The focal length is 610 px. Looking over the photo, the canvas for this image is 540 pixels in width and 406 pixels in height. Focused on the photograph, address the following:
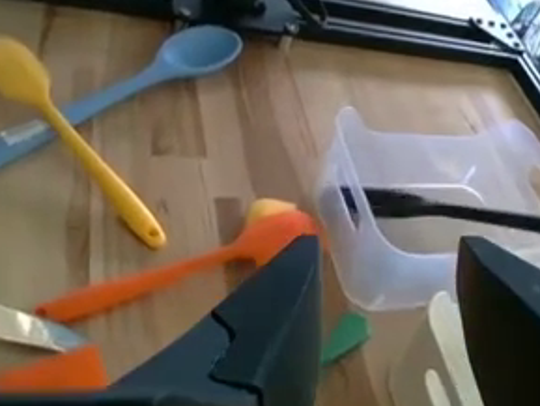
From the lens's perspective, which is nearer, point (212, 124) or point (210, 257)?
point (210, 257)

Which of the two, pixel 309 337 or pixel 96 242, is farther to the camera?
pixel 96 242

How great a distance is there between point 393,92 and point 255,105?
0.543ft

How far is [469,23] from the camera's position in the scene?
747mm

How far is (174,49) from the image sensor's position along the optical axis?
0.550 metres

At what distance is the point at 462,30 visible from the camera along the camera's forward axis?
73.7 centimetres

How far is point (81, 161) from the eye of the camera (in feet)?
1.488

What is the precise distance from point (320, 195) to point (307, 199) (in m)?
0.014

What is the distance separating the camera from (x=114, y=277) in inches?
16.21

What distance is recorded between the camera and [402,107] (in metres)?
0.622

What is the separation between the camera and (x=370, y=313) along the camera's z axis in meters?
0.447

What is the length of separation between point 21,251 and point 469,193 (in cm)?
38.1

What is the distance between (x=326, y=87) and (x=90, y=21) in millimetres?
229

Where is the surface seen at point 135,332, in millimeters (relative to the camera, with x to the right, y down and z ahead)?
(-81, 78, 392)

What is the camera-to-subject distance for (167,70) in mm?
532

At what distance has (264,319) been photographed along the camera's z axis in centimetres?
7.5

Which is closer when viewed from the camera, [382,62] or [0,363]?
[0,363]

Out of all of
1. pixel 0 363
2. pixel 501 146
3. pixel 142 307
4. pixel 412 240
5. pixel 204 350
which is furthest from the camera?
pixel 501 146

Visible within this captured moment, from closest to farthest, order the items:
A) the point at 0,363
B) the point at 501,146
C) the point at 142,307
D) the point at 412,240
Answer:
the point at 0,363 → the point at 142,307 → the point at 412,240 → the point at 501,146

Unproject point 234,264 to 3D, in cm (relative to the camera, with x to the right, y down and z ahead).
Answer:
(-2.4, 4.3, 44.2)

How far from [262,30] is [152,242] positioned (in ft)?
0.908

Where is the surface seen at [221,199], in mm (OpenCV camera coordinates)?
(-36, -4, 477)

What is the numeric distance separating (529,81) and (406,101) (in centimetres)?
19.9
